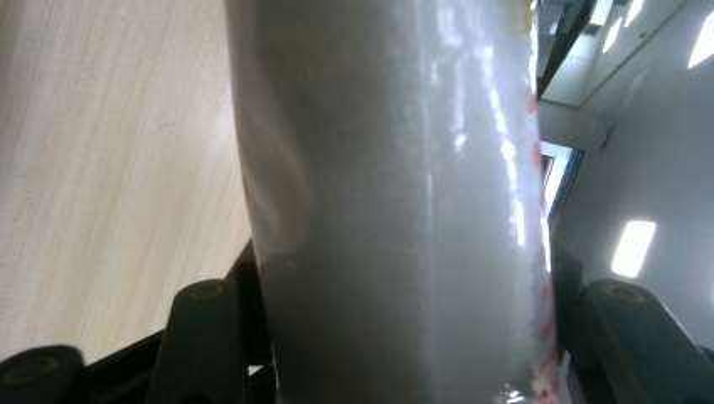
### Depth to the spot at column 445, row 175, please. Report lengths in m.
0.059m

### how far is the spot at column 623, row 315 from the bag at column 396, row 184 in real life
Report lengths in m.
0.047m

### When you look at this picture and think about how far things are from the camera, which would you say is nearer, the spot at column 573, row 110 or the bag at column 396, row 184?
the bag at column 396, row 184

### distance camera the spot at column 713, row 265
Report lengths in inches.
90.7in

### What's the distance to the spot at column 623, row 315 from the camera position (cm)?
6.4cm

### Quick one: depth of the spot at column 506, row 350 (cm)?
6.4cm

